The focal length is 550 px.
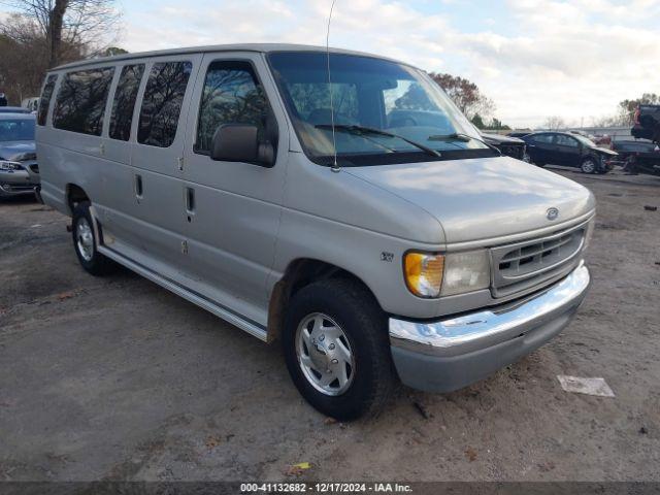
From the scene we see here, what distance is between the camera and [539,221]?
9.92 ft

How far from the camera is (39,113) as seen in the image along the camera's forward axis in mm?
6516

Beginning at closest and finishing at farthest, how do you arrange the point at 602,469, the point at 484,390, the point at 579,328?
the point at 602,469 → the point at 484,390 → the point at 579,328

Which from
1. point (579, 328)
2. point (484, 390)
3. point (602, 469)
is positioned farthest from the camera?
point (579, 328)

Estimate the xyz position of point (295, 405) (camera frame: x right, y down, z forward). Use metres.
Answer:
(-0.22, 1.00, 3.48)

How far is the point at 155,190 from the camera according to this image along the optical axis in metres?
4.39

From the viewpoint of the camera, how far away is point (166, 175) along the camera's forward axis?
423cm

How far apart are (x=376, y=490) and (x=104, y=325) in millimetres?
2944

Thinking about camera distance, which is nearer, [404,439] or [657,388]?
[404,439]

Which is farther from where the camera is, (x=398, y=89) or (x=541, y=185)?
(x=398, y=89)

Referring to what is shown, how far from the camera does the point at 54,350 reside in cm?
421

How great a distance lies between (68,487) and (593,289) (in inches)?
200

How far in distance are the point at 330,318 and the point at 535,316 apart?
114cm

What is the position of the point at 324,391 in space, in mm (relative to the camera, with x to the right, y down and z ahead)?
(-34, 862, 3307)

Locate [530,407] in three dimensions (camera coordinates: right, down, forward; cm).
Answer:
(126, 101, 347)

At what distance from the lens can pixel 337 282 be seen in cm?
313

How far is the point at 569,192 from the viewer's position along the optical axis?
344cm

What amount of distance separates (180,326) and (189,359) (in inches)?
25.4

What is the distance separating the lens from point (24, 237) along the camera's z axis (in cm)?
774

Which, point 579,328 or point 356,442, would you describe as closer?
point 356,442

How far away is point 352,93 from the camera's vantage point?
3.74 metres

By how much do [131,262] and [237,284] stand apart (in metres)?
1.68

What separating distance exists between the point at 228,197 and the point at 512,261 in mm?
1838
